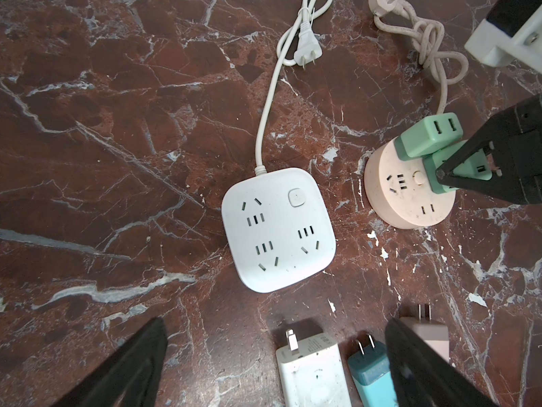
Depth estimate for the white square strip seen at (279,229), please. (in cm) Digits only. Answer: 21.1
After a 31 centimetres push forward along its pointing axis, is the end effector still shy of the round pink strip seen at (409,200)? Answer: no
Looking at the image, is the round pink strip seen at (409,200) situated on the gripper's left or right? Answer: right
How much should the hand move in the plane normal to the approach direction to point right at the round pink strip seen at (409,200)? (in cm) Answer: 14.5 to the right, then 2.2 down
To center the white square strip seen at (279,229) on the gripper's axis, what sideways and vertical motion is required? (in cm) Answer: 0.3 to the right, then 2.8 down
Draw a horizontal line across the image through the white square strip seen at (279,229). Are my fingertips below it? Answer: yes
